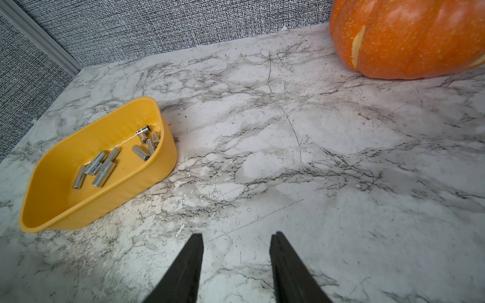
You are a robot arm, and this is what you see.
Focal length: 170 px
the pumpkin L/R of the fingertips: right
remaining gripper advance to the pumpkin: 18.3cm
